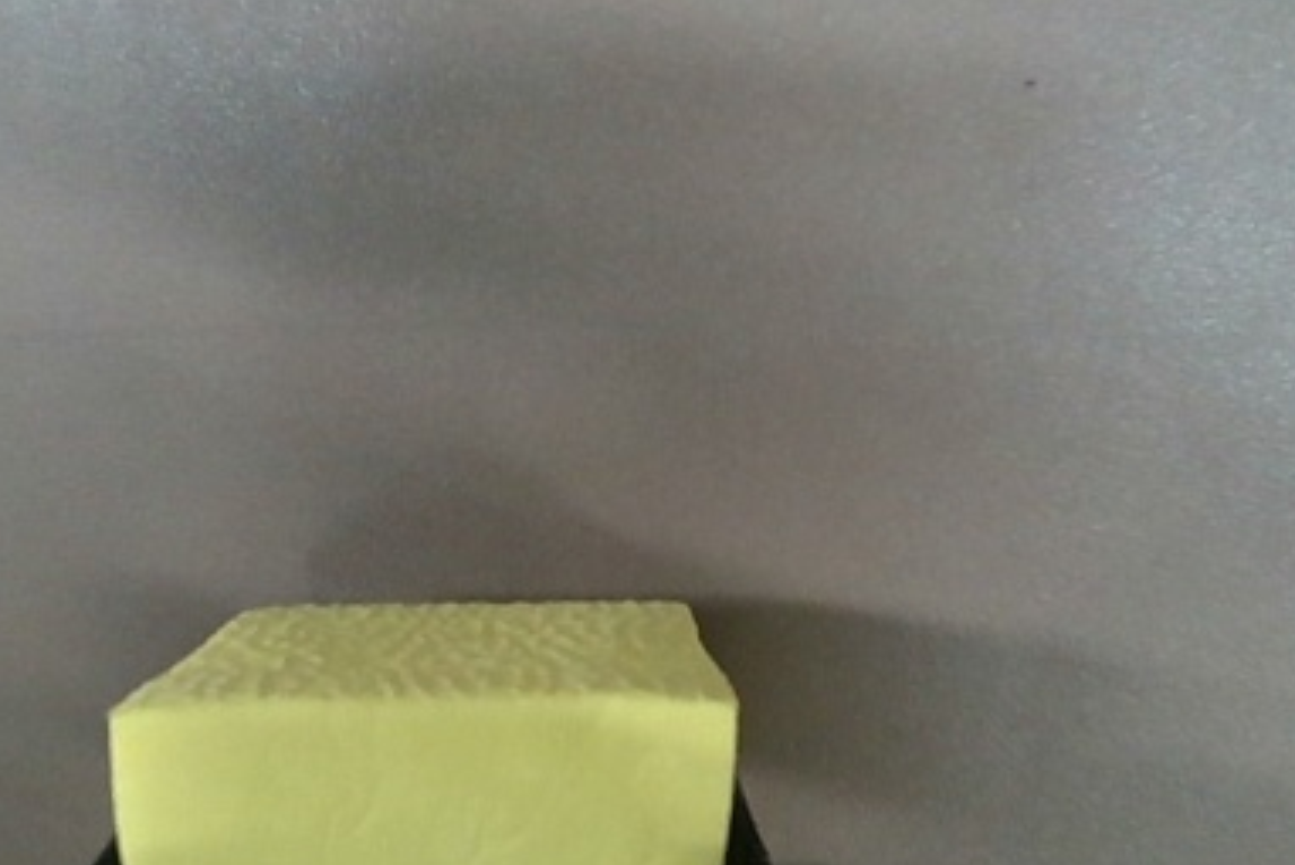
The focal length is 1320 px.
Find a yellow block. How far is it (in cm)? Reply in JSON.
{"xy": [418, 832], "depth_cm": 12.2}
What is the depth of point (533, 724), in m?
0.122
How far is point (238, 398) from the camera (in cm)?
20.8
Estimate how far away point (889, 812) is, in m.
0.186
